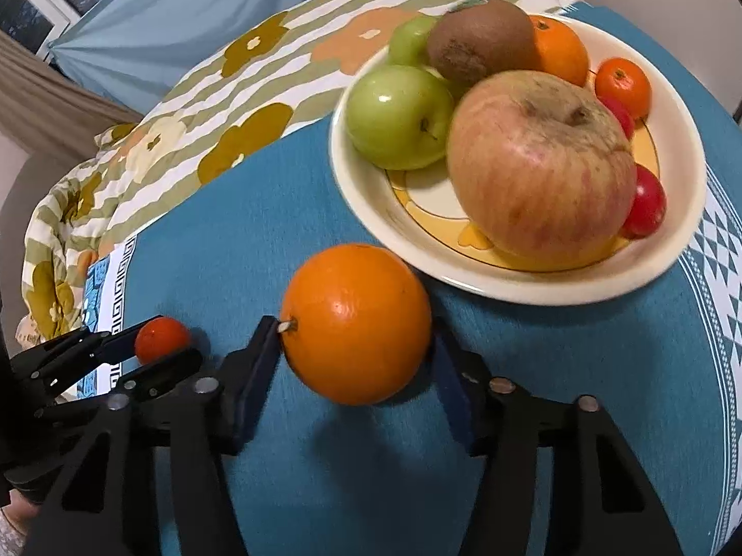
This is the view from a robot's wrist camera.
Operator: Would a robot that believes the kiwi is further right than the orange @ [357, 310] in this view be mistaken?
Robot: No
Operator: If the blue cloth @ [152, 16] slid sideways at a constant speed, which way, left or right, would get it out of the photo sooner?
Robot: Left
Operator: If image x increased to the left instead, would the x of the orange @ [357, 310] minus the x of the kiwi be negative or positive?
Robot: Positive
